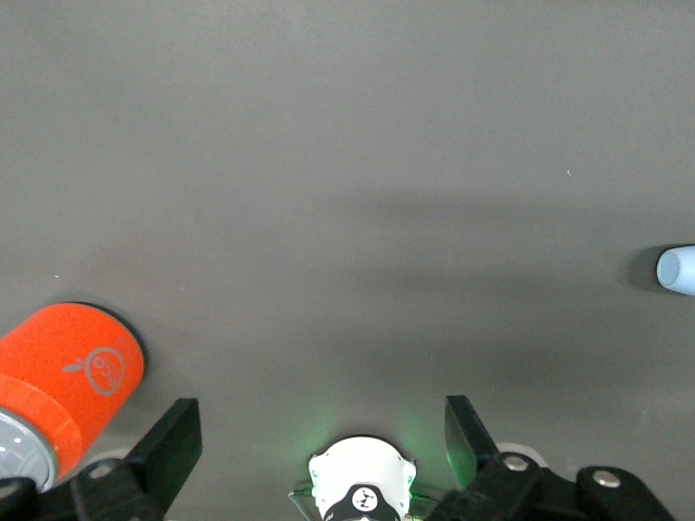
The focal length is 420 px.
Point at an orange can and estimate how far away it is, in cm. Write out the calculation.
Pixel: (71, 363)
Endpoints: (72, 303), (72, 469)
Apparent size = 469 - 303 = 166 px
Physical size ~ 22.8 cm
Distance from the camera = focal length * physical size / apparent size = 420 * 22.8 / 166 = 57.7 cm
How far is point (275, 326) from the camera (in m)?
0.638
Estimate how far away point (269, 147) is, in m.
0.529
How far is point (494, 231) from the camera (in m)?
0.566
